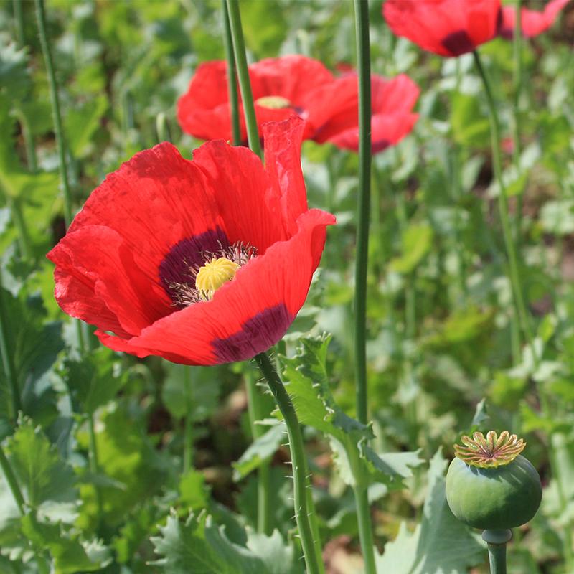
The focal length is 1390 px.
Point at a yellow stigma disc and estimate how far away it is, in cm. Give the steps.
Location: (214, 276)
Endpoints: (198, 290), (232, 261)
Span in pixels = √((232 - 198)² + (290 - 261)²) = 45 px
Physical span ≈ 1.6 cm
Depth = focal length · physical span / span in pixels = 1390 · 1.6 / 45 = 49.4 cm
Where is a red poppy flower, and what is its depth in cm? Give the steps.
Location: (194, 251)
Endpoints: (61, 305), (326, 212)
Span in pixels = √((326 - 61)² + (305 - 212)²) = 281 px
Physical span ≈ 10.1 cm
Depth = focal length · physical span / span in pixels = 1390 · 10.1 / 281 = 50.0 cm
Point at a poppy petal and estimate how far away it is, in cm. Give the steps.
Location: (240, 304)
Endpoints: (139, 356), (333, 222)
Span in pixels = √((333 - 139)² + (356 - 222)²) = 236 px
Physical span ≈ 7.8 cm
Depth = focal length · physical span / span in pixels = 1390 · 7.8 / 236 = 45.9 cm
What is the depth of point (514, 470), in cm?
43.9
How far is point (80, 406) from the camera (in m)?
0.699
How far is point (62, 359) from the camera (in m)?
0.695
